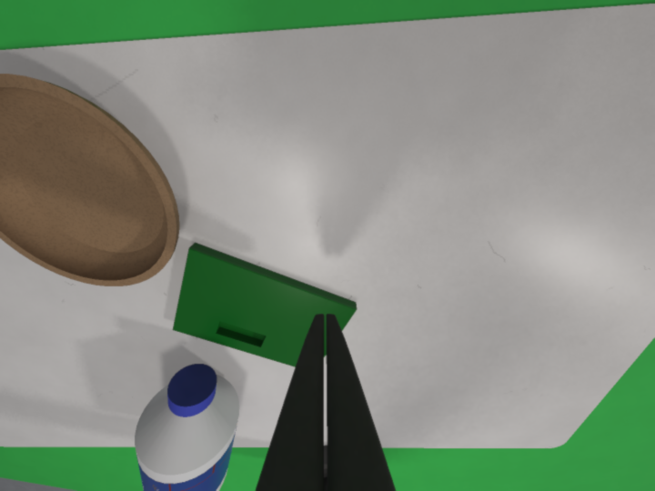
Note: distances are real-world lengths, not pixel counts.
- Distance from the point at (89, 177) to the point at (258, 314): 12.5 centimetres
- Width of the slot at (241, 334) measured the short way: 1.4 centimetres
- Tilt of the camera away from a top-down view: 28°
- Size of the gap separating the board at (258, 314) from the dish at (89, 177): 0.8 centimetres
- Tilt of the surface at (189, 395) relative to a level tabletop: 90°
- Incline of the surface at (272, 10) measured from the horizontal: 0°
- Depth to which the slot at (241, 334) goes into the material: 0.7 centimetres
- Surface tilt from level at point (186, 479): 23°
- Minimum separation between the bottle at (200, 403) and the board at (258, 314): 1.5 centimetres
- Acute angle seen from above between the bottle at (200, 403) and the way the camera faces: 14°
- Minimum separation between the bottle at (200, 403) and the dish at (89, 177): 7.1 centimetres
